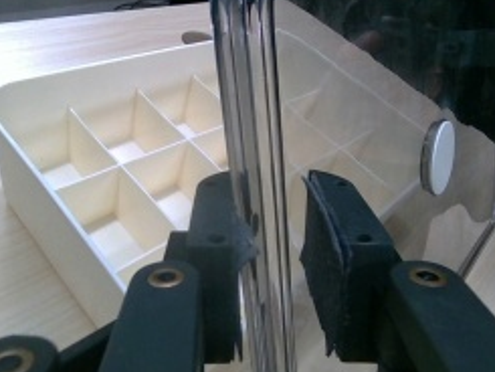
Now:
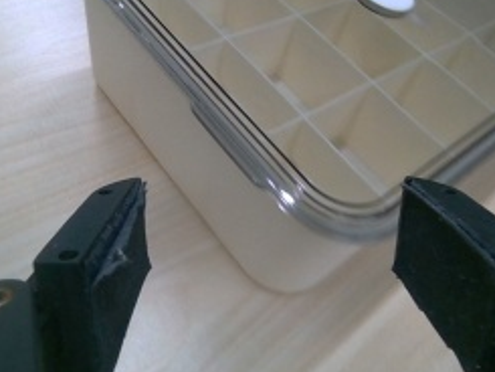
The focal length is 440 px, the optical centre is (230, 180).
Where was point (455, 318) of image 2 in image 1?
on the gripper
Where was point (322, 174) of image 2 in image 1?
hidden
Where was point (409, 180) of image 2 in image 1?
on the gripper
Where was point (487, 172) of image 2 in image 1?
hidden
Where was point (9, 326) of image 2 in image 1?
on the gripper
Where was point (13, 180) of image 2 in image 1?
out of view
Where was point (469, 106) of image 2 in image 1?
hidden
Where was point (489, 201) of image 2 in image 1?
hidden
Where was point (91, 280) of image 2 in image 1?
on the gripper
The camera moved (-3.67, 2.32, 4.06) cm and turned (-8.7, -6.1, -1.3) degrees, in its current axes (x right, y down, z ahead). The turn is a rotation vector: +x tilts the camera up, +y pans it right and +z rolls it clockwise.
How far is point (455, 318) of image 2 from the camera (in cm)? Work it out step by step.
Same point in image 1: it moves with the camera, so can't triangulate
Depth by eye ≈ 7.9 cm
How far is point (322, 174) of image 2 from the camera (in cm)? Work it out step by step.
Same point in image 1: hidden, so can't triangulate
Depth by eye ≈ 22.0 cm
